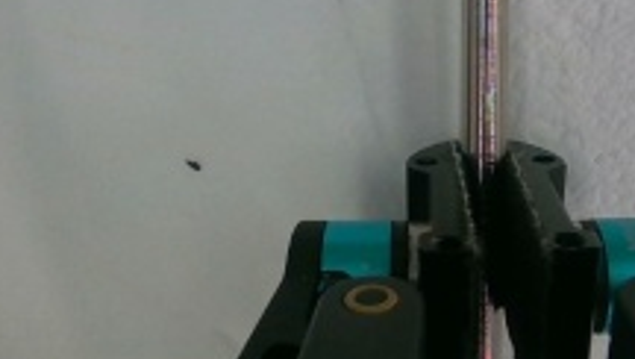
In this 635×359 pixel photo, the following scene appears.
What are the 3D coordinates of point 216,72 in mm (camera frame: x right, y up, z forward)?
(-16, 18, 108)

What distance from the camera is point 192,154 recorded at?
0.366 feet

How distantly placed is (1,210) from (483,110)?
0.085 m

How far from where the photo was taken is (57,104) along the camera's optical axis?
0.375 feet

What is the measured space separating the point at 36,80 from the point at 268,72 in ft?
0.129

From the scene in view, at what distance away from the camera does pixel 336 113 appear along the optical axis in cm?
10.6

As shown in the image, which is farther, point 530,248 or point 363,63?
point 363,63

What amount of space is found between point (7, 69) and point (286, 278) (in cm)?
6.7

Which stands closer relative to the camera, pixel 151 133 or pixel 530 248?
pixel 530 248

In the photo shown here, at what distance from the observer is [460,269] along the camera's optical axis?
71 millimetres

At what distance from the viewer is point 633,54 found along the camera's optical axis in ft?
0.311

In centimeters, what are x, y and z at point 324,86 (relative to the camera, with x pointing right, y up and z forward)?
(0.2, 1.5, 10.5)

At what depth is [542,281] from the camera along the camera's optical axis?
0.228 ft

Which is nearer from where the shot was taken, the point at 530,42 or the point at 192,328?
the point at 530,42

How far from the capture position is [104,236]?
0.118m

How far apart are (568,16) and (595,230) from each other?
0.130 feet

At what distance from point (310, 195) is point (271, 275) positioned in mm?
16

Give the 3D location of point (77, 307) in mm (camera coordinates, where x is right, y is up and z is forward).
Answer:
(-42, -23, 122)

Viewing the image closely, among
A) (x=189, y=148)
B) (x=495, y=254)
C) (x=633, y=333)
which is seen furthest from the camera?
(x=189, y=148)

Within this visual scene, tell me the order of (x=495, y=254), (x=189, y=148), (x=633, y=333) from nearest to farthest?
(x=633, y=333) → (x=495, y=254) → (x=189, y=148)

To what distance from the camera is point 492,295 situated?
0.291ft

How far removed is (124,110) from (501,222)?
65mm

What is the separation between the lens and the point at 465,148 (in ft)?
0.307
